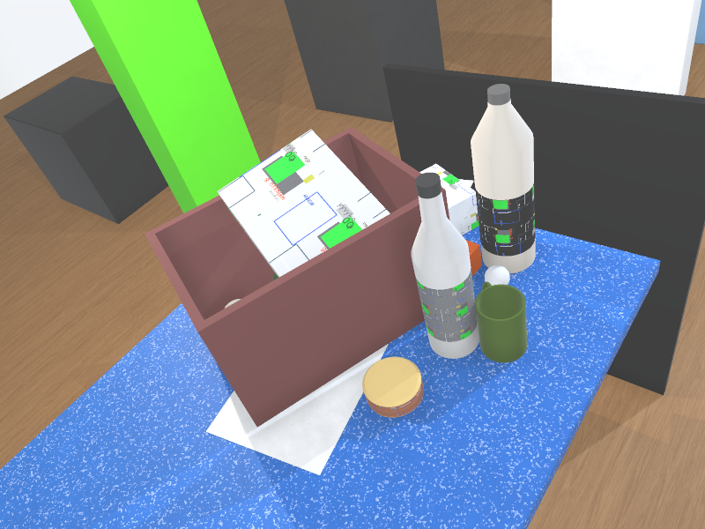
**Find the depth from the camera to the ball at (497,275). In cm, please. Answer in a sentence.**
The photo places the ball at (497,275) at a depth of 91.7 cm.

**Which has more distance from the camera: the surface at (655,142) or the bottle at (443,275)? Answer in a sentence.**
Between the bottle at (443,275) and the surface at (655,142), the one lying at greater depth is the surface at (655,142).

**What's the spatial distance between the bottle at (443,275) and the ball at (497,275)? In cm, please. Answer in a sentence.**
Going straight from the bottle at (443,275) to the ball at (497,275) covers 20.3 cm.

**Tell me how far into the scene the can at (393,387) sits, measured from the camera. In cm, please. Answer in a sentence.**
The distance from the camera to the can at (393,387) is 81.1 cm.

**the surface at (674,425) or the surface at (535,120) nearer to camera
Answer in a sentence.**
Of the surface at (535,120) and the surface at (674,425), the one nearer the lens is the surface at (535,120).

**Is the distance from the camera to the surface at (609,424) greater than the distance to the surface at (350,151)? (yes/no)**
Yes

